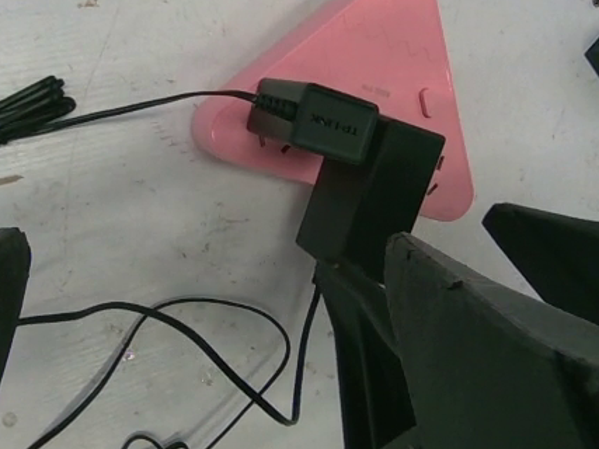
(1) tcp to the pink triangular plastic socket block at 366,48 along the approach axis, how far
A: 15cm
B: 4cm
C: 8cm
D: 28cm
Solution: A
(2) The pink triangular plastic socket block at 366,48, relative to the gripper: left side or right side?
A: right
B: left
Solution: A
